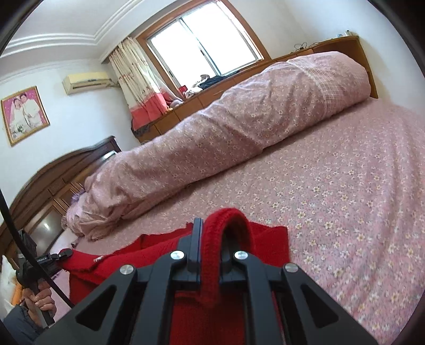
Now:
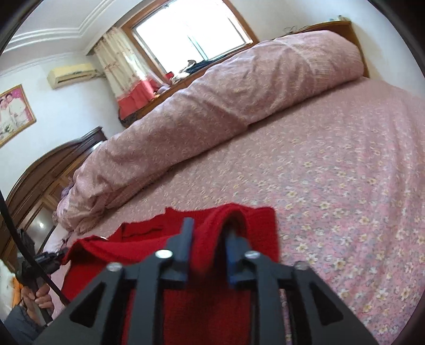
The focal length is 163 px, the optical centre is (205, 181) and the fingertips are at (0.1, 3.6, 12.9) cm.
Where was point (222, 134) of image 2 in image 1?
[240, 156]
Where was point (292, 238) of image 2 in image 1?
[300, 252]
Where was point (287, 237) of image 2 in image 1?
[296, 251]
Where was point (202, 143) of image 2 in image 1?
[221, 164]
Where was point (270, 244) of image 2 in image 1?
[282, 256]
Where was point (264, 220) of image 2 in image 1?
[277, 237]
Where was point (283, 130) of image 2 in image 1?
[295, 155]
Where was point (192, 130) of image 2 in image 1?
[212, 152]
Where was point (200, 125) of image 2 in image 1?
[219, 148]
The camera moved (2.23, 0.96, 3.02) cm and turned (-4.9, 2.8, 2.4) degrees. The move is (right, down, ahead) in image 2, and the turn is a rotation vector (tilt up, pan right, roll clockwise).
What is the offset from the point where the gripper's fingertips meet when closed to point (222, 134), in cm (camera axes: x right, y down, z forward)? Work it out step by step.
Match in image 1: (240, 156)
Lens distortion: small
With the camera's turn undone = (240, 156) rotated by (4.9, -2.8, -2.4) degrees = (231, 141)
Shift in x = 231 - 222 = 9 px, too small to triangulate
Estimated depth ≈ 35.3 cm
Right of the camera ≈ 4.0 cm
Down from the camera ≈ -10.6 cm
Offset = (right, down, depth) - fingertips = (4.0, -10.6, 35.3) - (0.1, 3.6, 12.9) = (3.9, -14.2, 22.4) cm
Would closing now pinch that exact spot? no
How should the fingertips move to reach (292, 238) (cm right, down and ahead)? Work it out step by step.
Match in image 1: (300, 252)
Lens distortion: too large to triangulate
Estimated depth ≈ 13.6 cm
Right of the camera ≈ 8.5 cm
Down from the camera ≈ 5.6 cm
Offset = (right, down, depth) - fingertips = (8.5, 5.6, 13.6) - (0.1, 3.6, 12.9) = (8.4, 2.0, 0.7) cm
Would closing now pinch that exact spot? no
